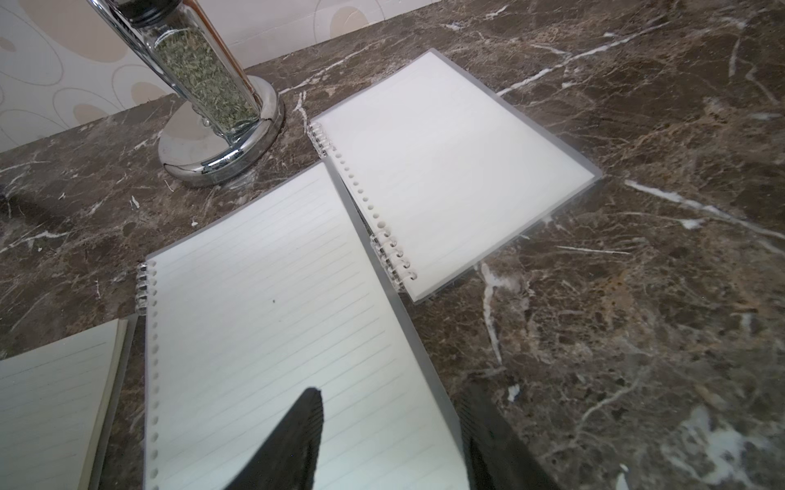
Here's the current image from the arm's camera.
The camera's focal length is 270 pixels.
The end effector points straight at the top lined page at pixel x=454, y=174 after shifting 0.049 meters to the right and 0.036 meters up.
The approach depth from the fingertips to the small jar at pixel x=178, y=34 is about 0.189 meters.
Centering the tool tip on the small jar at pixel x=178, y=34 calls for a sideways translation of 0.164 meters to the left.
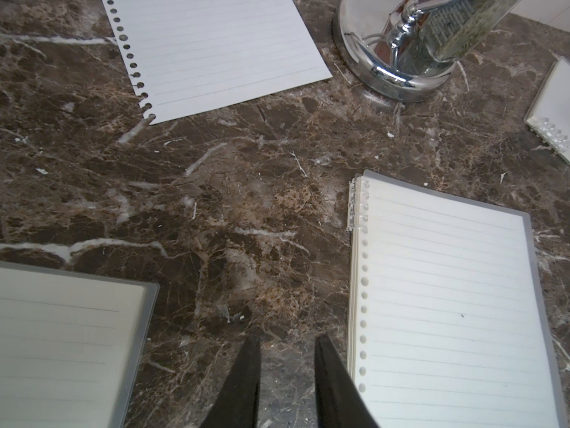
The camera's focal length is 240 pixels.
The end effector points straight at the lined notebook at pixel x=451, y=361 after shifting 0.130 meters to the right and 0.094 meters down.
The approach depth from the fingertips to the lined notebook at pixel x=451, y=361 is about 0.056 meters.
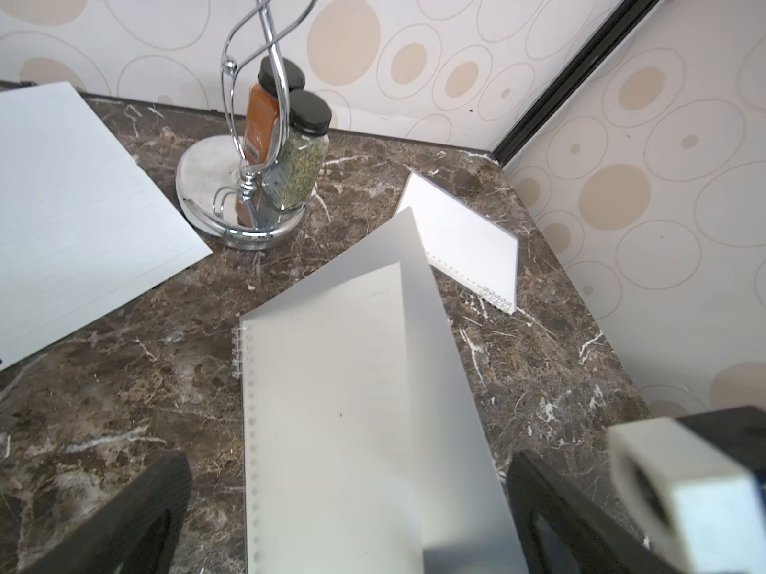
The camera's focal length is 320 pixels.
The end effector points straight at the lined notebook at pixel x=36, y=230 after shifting 0.266 meters to the left and 0.004 meters up.
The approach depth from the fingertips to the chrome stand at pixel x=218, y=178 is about 0.301 meters.
